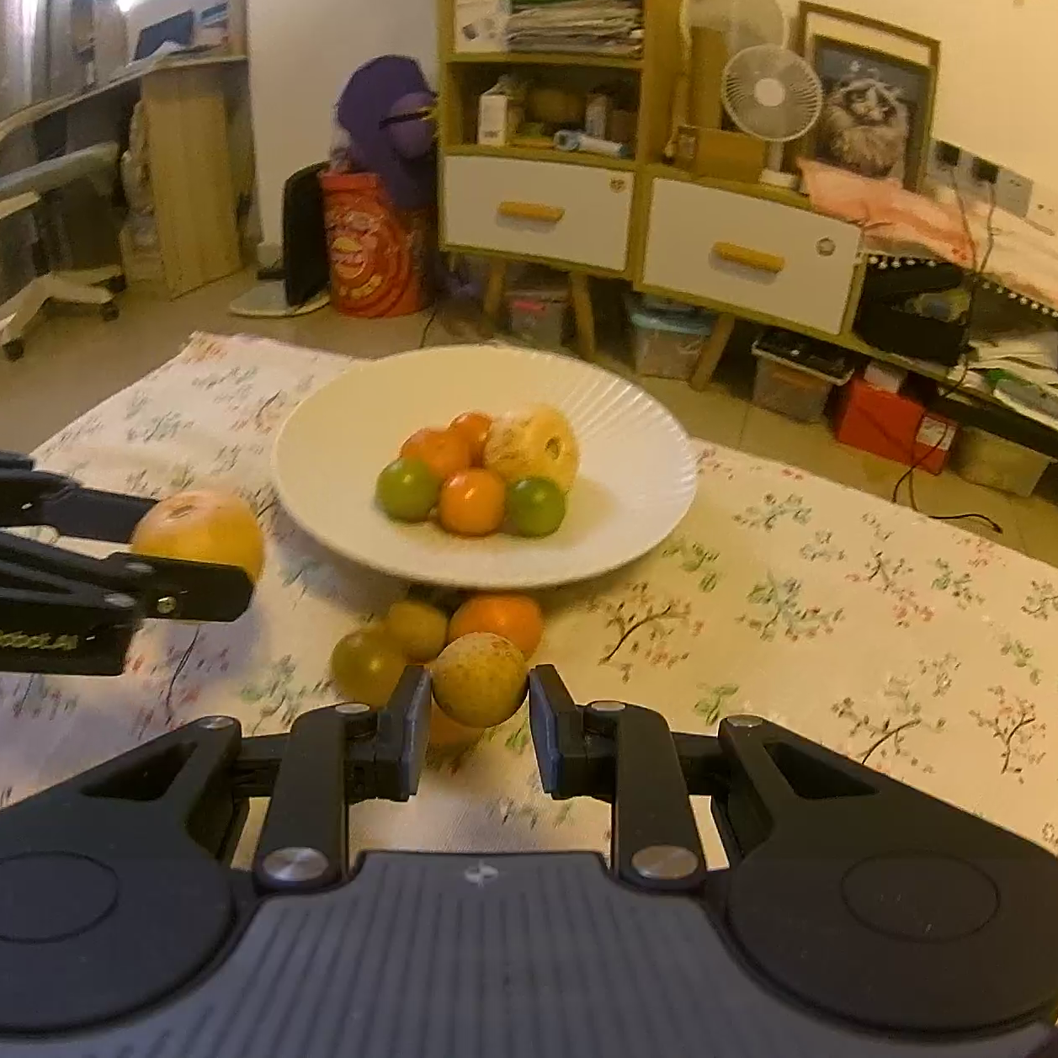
gripper opening for the small yellow fruit - 22 mm
distance camera to the small yellow fruit - 137 mm
